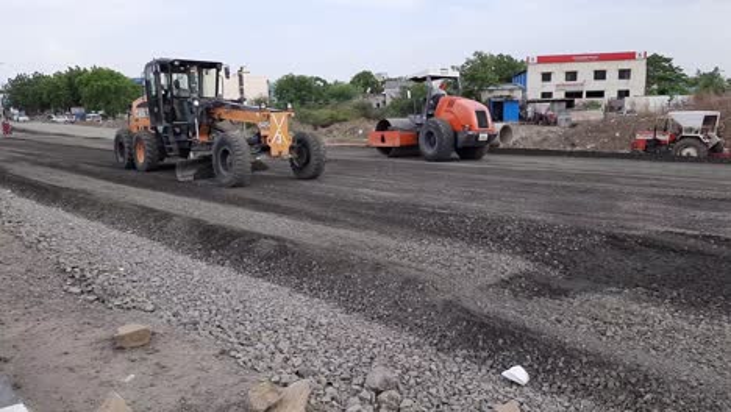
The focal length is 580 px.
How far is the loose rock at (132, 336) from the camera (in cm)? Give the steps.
Opposite edges: (112, 338), (152, 332)
Real size ≈ 29.7 cm
Apparent size = √((152 - 112)² + (338 - 332)²) = 40 px
Depth = focal length × real size / apparent size = 580 × 29.7 / 40 = 430.6 cm
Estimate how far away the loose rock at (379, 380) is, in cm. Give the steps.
Opposite edges: (365, 380), (398, 380)
Real size ≈ 20.9 cm
Apparent size = 398 - 365 = 33 px
Depth = focal length × real size / apparent size = 580 × 20.9 / 33 = 367.3 cm
